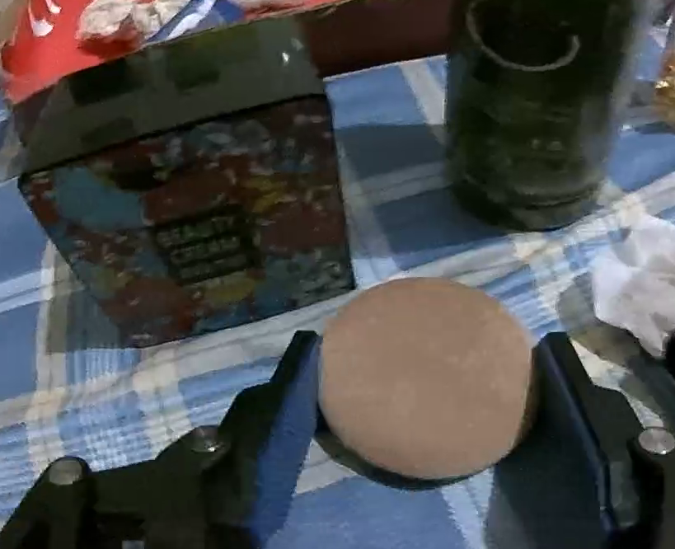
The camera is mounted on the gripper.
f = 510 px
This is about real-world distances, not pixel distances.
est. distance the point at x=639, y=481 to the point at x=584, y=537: 0.035 m
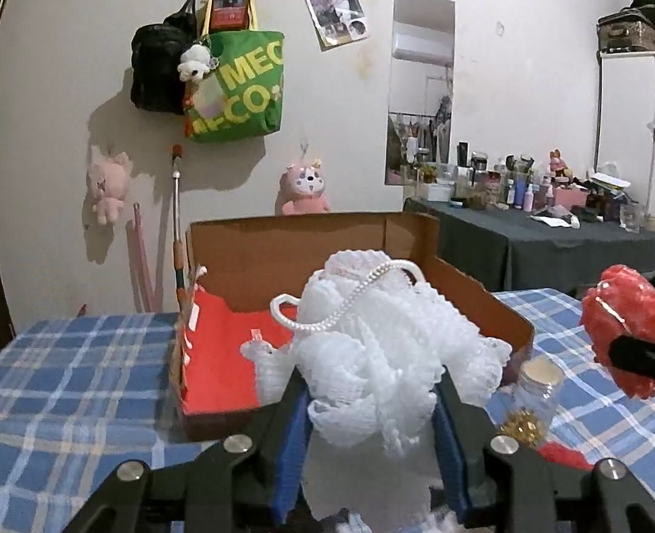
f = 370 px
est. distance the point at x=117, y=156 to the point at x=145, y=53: 0.420 m
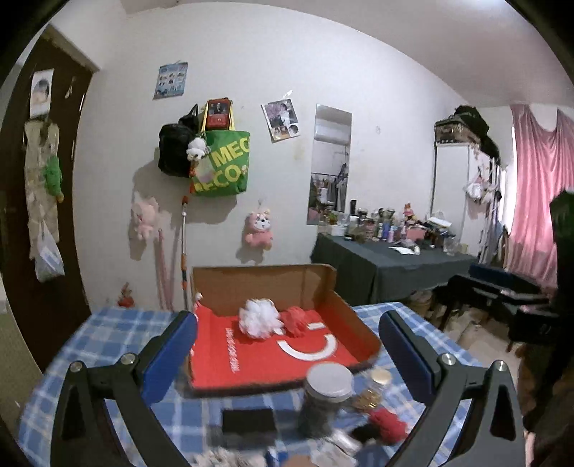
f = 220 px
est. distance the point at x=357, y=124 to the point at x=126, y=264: 1.956 m
